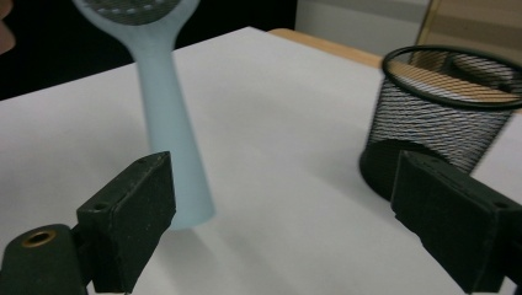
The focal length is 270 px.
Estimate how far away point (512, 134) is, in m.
0.28
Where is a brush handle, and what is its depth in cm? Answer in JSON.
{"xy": [169, 125], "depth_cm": 14.5}
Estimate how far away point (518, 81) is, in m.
0.17
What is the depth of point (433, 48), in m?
0.20
